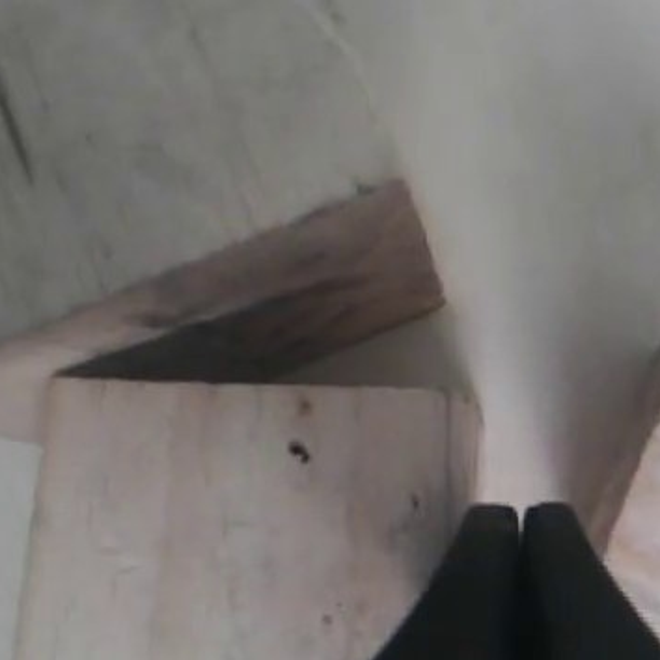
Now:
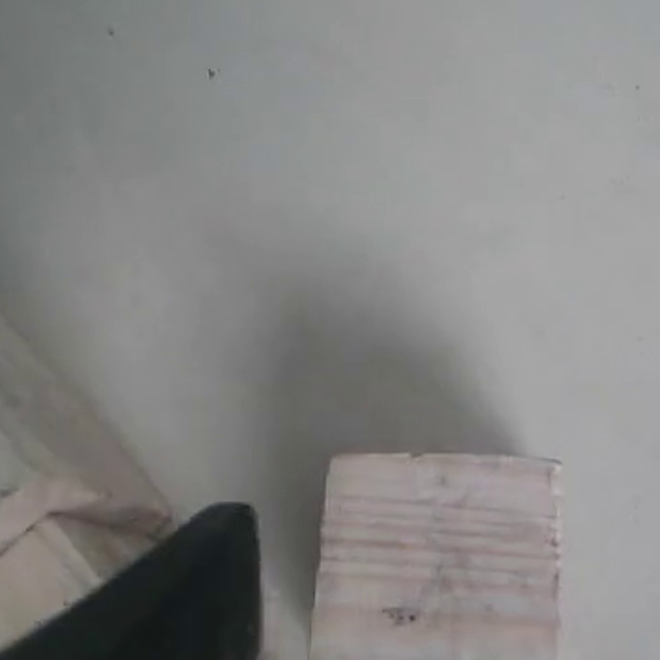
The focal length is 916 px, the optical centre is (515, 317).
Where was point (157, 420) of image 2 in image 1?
[461, 190]
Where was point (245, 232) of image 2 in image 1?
[625, 9]
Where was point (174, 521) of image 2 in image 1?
[446, 308]
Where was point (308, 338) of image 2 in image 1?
[659, 160]
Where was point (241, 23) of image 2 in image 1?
out of view
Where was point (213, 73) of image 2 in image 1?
out of view
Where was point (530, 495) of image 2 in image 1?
out of view
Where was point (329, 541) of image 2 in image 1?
out of view
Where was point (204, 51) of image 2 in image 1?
out of view
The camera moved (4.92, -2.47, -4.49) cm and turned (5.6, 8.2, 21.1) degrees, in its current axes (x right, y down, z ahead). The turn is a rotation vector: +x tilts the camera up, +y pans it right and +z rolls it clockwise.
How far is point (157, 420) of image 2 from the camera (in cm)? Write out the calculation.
In image 1: (461, 190)
Lens distortion: small
With the camera's turn undone = (461, 190) rotated by (-5.6, -8.2, -21.1) degrees = (304, 329)
Parallax in x = 304 - 157 = 147 px
Pixels from centre = 304 - 515 = -211 px
Depth = (focal length · move right - pixels from centre · move ahead) / parallax = (916 · 4.92 - (-211) · (-4.49)) / 147 = (4506.72 - 947.39) / 147 = 3559.33 / 147 = 24.2 cm
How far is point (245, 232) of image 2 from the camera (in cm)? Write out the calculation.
In image 1: (625, 9)
Lens distortion: small
With the camera's turn undone = (625, 9) rotated by (-5.6, -8.2, -21.1) degrees = (396, 109)
Parallax in x = 396 - 245 = 151 px
Pixels from centre = 396 - 515 = -119 px
Depth = (focal length · move right - pixels from centre · move ahead) / parallax = (916 · 4.92 - (-119) · (-4.49)) / 151 = (4506.72 - 534.31) / 151 = 3972.41 / 151 = 26.3 cm
